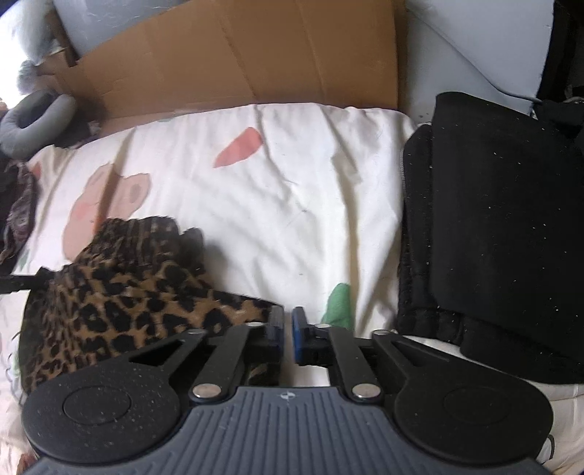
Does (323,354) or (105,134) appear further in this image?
(105,134)

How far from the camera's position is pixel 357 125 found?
0.933 feet

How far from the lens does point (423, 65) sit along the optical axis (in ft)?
0.82

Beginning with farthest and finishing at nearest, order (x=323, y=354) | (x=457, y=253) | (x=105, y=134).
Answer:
(x=105, y=134) > (x=457, y=253) > (x=323, y=354)

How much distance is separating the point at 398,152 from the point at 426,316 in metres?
0.17

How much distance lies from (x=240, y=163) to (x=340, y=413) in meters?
0.30

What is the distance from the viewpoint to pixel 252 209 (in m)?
0.26

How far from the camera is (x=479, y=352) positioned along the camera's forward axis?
150 mm

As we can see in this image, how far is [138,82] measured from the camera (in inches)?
16.18

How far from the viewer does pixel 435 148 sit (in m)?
0.23

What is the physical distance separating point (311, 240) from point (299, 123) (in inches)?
6.78

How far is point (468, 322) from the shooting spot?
15.7cm

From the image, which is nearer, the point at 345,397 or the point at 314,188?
the point at 345,397

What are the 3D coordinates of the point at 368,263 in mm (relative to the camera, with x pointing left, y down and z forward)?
(-55, 8, 201)

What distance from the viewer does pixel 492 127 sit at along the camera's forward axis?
0.667 feet

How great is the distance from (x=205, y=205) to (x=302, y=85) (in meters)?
0.22

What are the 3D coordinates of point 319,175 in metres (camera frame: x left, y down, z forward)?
(-0.023, -0.077, 0.258)

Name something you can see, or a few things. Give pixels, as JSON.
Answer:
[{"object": "garment", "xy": [128, 292]}]
